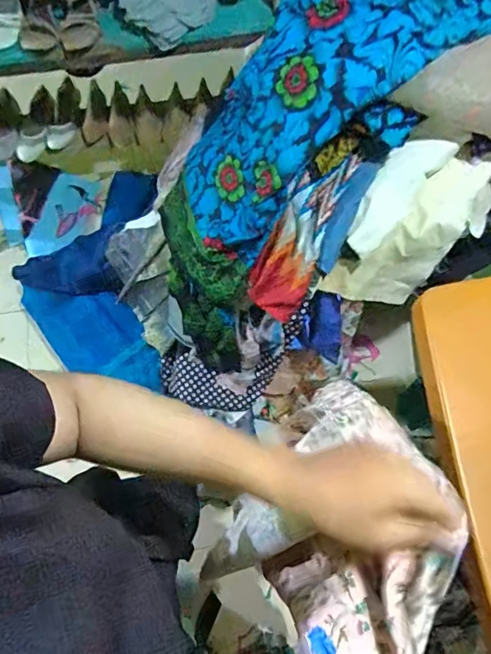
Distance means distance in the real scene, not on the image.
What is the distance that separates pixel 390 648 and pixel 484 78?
31.13 inches

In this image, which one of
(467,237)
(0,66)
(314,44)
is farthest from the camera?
(0,66)

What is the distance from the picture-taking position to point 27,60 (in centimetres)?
105.1

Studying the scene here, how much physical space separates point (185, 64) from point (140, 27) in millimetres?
394

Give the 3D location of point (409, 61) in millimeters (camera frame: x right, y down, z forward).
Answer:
(229, -374, 757)

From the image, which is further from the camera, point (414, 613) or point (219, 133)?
point (219, 133)

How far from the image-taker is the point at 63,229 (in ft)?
5.37

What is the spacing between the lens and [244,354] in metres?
1.20

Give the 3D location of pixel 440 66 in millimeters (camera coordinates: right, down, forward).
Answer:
(275, -369, 767)

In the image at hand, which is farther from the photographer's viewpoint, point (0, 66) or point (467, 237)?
point (0, 66)

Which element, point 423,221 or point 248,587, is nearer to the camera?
point 423,221

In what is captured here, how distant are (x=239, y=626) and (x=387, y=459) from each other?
3.425ft

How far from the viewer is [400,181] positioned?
0.86 meters

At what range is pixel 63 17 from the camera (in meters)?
1.09

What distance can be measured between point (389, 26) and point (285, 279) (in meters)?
0.43

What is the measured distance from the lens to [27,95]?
57.24 inches

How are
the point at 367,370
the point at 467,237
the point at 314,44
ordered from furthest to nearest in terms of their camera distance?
the point at 367,370
the point at 467,237
the point at 314,44

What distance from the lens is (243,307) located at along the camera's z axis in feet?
3.59

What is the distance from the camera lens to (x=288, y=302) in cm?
101.1

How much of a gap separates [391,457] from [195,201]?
2.735ft

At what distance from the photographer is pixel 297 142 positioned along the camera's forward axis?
2.738ft

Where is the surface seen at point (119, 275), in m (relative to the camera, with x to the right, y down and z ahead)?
(-0.386, -0.141, 1.373)

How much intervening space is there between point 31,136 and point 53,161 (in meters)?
0.17
